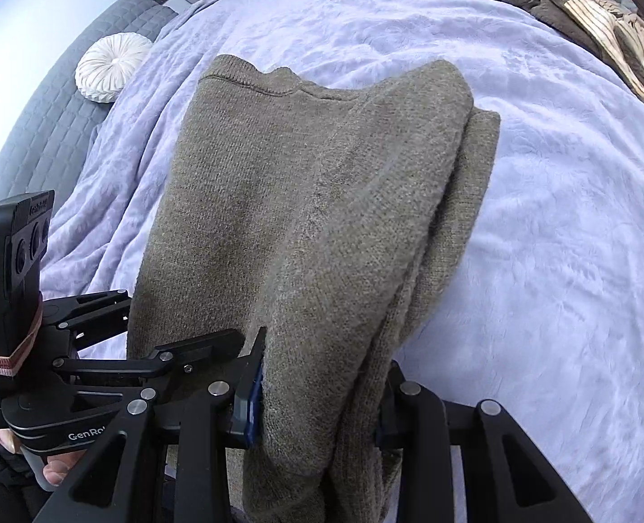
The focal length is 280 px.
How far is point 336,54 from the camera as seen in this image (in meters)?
0.382

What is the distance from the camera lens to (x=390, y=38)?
0.346 metres

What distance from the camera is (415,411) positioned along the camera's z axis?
0.227 ft

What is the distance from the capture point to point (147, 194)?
490 millimetres

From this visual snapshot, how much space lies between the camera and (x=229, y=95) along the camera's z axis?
190mm

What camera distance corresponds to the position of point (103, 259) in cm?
48.4

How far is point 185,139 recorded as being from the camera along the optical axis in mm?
175

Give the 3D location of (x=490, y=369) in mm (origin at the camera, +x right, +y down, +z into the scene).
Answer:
(149, 93, 198)

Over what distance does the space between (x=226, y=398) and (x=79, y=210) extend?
0.819 metres

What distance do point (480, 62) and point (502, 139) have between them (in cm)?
13.3

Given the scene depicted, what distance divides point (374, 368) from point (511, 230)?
228mm

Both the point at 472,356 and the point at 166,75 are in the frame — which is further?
the point at 166,75

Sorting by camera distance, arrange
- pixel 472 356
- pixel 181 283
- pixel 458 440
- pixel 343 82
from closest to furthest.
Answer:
1. pixel 458 440
2. pixel 181 283
3. pixel 472 356
4. pixel 343 82

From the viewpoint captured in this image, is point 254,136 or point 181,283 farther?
point 254,136

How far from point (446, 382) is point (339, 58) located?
472mm

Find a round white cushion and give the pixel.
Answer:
[110, 69]

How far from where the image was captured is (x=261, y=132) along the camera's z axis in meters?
0.188

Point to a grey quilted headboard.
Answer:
(45, 130)

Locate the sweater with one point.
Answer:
(320, 211)

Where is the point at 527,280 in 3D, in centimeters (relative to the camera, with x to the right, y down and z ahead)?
(19.1, 1.6, 20.6)
